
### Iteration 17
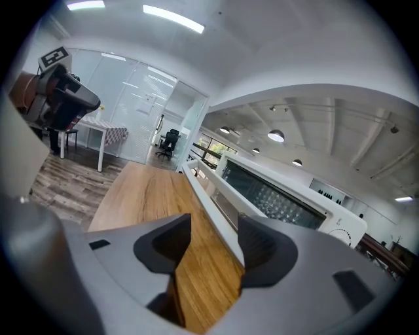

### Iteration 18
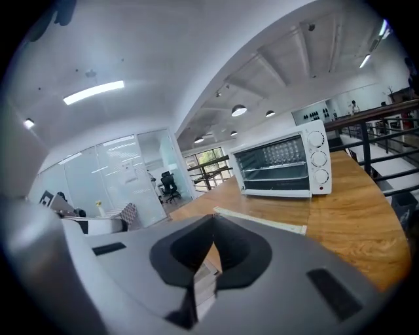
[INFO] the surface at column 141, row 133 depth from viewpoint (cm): 230
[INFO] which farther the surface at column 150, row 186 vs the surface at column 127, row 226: surface at column 150, row 186
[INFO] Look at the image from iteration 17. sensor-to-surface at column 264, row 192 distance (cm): 43
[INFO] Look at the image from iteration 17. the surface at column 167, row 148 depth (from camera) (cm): 354
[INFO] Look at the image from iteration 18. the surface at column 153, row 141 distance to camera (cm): 290
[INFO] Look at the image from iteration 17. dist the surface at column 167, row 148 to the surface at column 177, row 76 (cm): 242
